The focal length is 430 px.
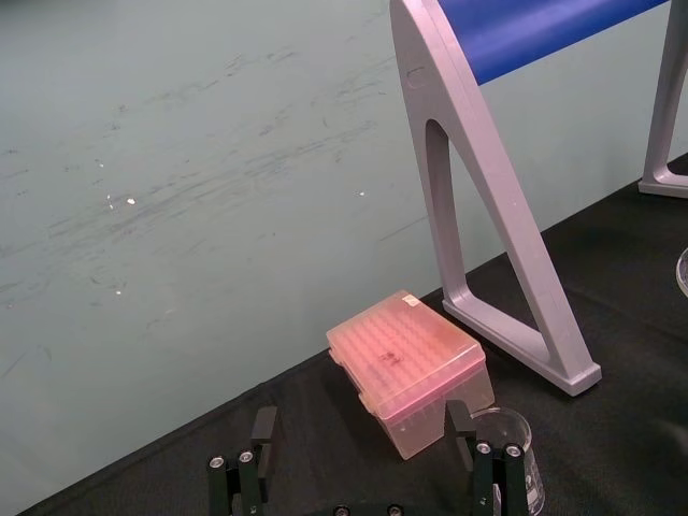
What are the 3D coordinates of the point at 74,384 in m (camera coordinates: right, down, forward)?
(-0.431, 0.199, 0.667)

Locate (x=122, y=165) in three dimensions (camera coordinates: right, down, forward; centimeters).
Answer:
(-31.5, -13.0, 59.2)

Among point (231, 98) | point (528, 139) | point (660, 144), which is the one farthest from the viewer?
point (528, 139)

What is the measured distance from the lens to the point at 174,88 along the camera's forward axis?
583 mm

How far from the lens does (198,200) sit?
63.5 centimetres

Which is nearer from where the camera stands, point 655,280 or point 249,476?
point 249,476

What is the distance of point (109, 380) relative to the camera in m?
0.681

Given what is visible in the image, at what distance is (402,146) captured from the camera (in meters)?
0.707

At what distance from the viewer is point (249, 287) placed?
70.2 centimetres

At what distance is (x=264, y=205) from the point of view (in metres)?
0.668

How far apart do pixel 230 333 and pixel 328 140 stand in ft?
1.171

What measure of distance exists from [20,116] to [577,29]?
62.9cm

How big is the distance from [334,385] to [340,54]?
1.595 ft

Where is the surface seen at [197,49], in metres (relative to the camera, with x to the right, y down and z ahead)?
(-0.205, -0.284, 0.577)

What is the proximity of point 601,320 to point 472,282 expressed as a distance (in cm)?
13.4

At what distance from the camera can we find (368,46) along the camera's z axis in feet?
2.117

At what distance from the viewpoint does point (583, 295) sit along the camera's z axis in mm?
352

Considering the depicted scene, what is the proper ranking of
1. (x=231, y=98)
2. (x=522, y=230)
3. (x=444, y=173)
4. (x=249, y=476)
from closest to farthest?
(x=249, y=476) < (x=522, y=230) < (x=444, y=173) < (x=231, y=98)

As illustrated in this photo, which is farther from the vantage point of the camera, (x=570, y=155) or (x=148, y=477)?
(x=570, y=155)

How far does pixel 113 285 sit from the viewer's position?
63.6 cm

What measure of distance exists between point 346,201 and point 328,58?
0.717 ft

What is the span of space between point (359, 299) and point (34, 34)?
589 millimetres

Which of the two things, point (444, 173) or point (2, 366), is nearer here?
point (444, 173)
